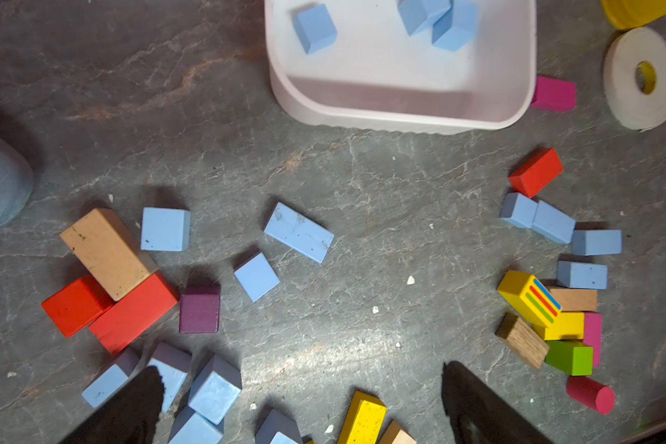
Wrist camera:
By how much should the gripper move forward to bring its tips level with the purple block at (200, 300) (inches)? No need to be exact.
4 in
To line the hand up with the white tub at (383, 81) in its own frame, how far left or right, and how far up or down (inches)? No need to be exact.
3 in right and 3 in up
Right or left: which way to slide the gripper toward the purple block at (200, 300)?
left
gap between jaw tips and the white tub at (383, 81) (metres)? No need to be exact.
0.28 m
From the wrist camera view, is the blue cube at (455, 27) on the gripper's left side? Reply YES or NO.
NO
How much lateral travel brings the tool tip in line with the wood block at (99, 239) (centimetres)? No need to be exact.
15 cm left
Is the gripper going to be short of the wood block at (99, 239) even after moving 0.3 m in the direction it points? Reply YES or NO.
NO
